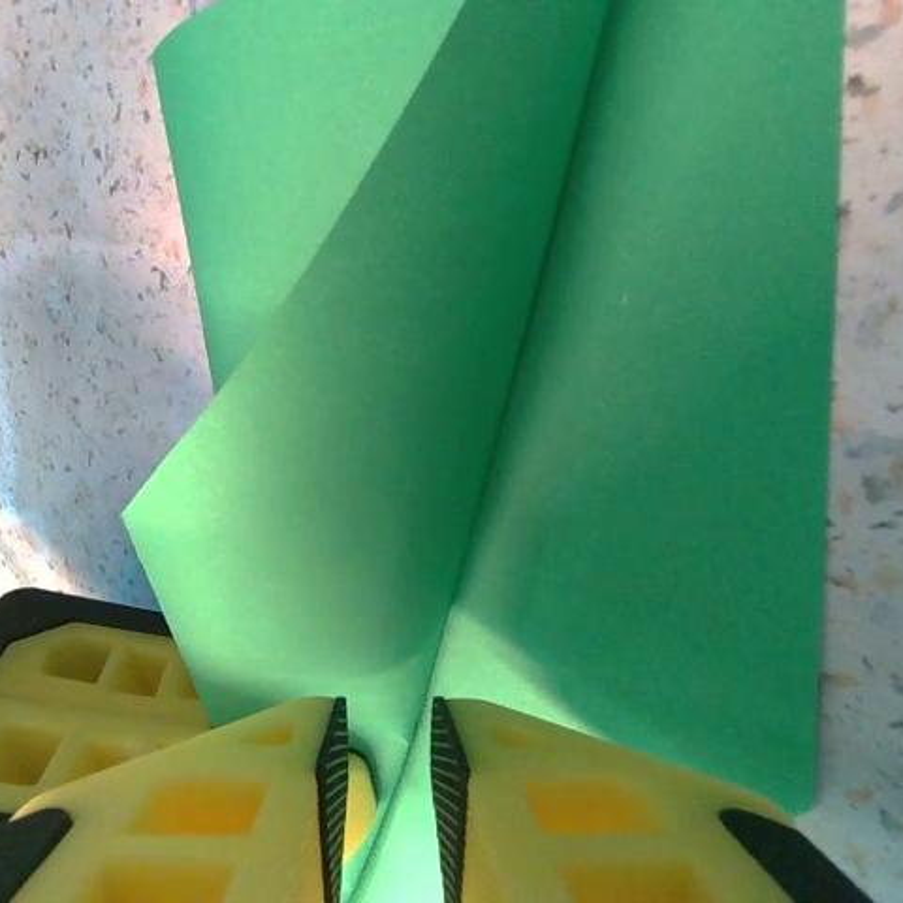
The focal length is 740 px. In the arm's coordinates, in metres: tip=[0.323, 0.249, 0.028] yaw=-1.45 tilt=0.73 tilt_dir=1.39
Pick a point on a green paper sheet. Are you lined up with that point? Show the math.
Green paper sheet: at (503, 459)
Where the gripper would land if lowered straight down: (481, 665)
Error right in the picture ≈ 0.003 m
Error up in the picture ≈ 0.032 m
Picture right, in the arm's axes = (cos(yaw), sin(yaw)) = (cos(-1.45), sin(-1.45)) = (0.121, -0.993)
Picture up, in the arm's axes = (-sin(yaw), cos(yaw)) = (0.993, 0.121)
Move = error right × picture right + error up × picture up = 0.003 × (0.121, -0.993) + 0.032 × (0.993, 0.121) = (0.032, 0.001) m
Goal = tip + move = (0.323, 0.249) + (0.032, 0.001) = (0.355, 0.250) m
Distance to move = √(0.032² + 0.001²) = 0.032 m
Lined up (within 0.02 m)? 0.032 ≥ 0.02, so no
